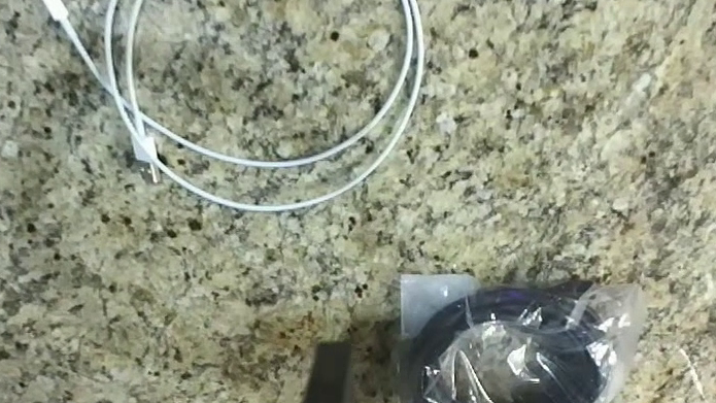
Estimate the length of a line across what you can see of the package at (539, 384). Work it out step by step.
Real span ≈ 14.5 cm
Edge pixels: (398, 377), (618, 388)
Span in the image = √((618 − 398)² + (388 − 377)²) = 220 px
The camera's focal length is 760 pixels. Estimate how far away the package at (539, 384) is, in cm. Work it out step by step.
Depth = focal length × real span ÷ span in the image = 760 × 14.5 ÷ 220 = 50.1 cm
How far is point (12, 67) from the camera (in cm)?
38.7
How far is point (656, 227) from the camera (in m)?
0.48
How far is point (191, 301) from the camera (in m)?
0.47
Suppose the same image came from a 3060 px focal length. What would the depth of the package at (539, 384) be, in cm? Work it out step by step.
Depth = focal length × real span ÷ span in the image = 3060 × 14.5 ÷ 220 = 201.7 cm
